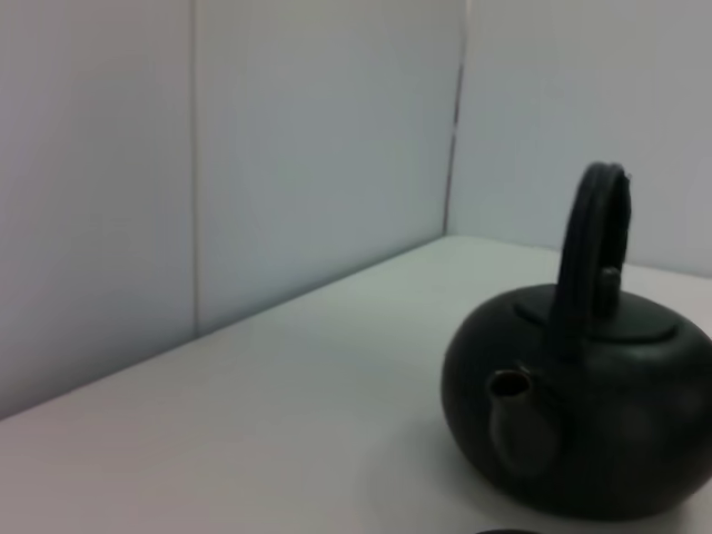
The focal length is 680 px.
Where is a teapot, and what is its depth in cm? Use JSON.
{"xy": [591, 413], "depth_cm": 28.1}
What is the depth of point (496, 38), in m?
0.757
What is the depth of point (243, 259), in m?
0.542
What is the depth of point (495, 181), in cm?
80.2
